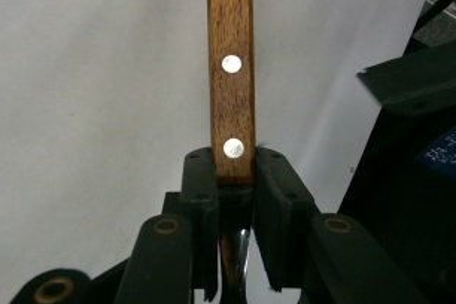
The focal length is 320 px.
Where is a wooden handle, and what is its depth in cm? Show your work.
Pixel: (230, 21)
Edge pixels: (210, 79), (252, 78)
Size in pixels = √((252 − 210)² + (79 − 78)²) = 42 px
Actual size ≈ 1.1 cm
Distance = focal length × actual size ÷ size in pixels = 320 × 1.1 ÷ 42 = 8.4 cm
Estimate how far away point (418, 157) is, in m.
0.22
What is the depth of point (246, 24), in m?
0.09
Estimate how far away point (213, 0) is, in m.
0.09
